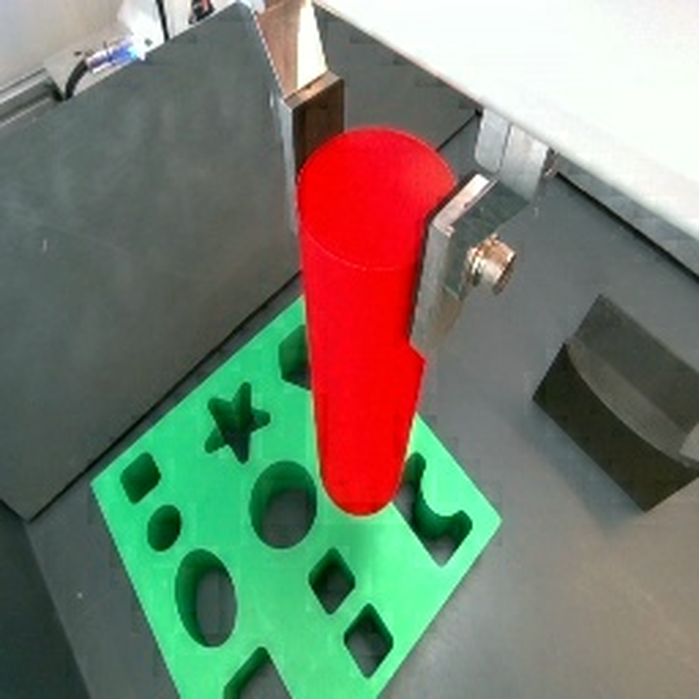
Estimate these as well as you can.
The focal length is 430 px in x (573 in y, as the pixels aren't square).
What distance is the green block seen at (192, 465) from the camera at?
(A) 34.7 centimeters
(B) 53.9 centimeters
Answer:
A
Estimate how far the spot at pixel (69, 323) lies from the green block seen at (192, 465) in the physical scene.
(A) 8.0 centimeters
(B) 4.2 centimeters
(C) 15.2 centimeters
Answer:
C
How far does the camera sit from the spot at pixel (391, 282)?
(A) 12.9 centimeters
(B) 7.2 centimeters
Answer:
A
